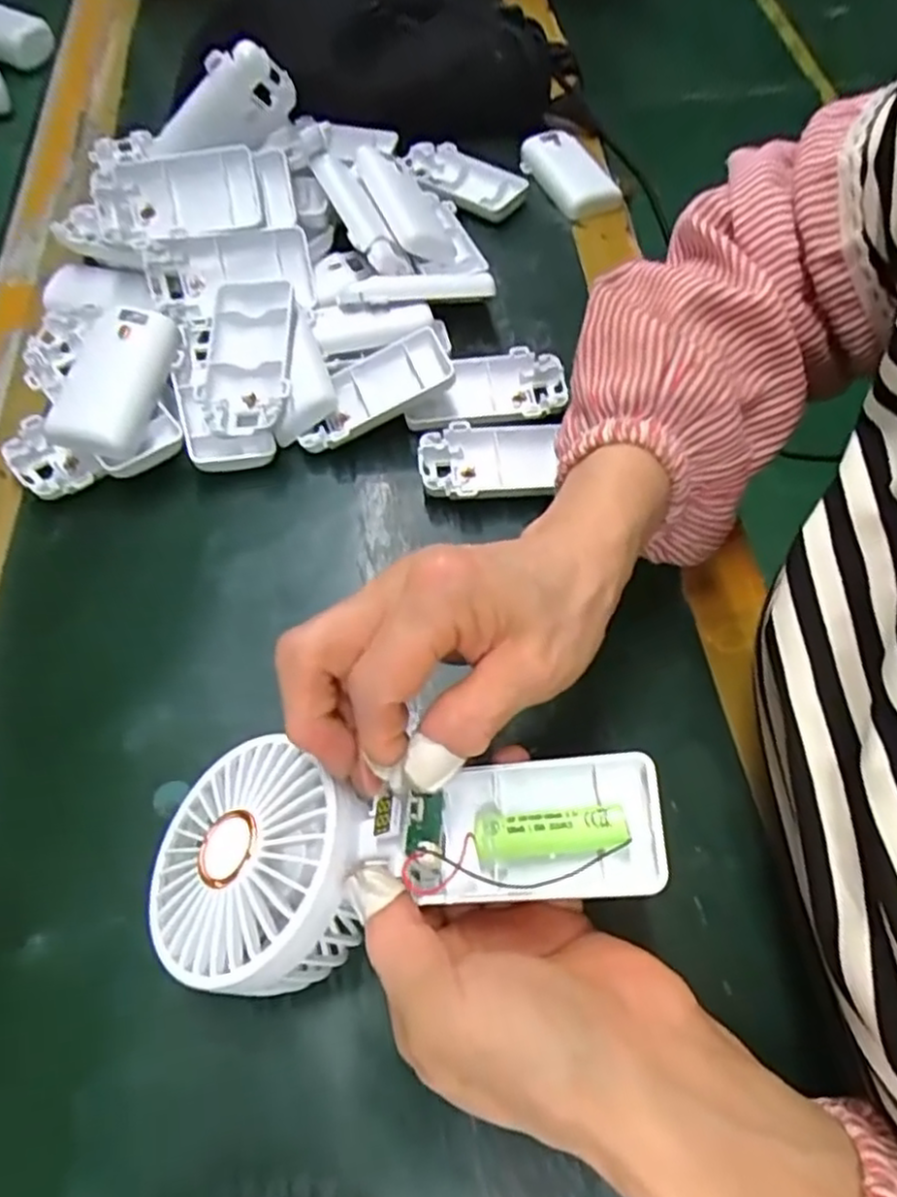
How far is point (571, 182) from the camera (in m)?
0.512
